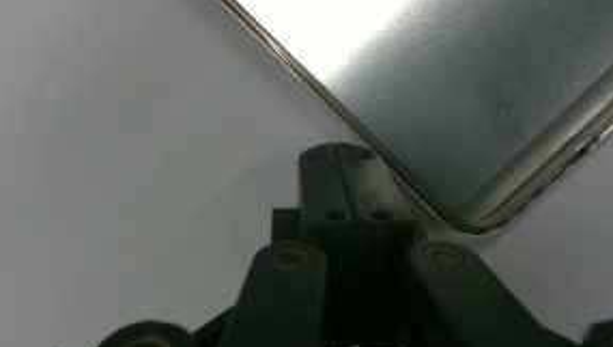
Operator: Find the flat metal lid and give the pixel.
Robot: [476, 31]
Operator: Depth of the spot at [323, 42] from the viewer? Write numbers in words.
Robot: eleven centimetres
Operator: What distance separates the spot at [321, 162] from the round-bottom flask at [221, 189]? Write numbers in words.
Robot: not in this picture
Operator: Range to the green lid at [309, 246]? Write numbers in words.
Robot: no green lid in view
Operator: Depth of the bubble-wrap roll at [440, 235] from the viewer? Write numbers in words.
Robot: not in the image
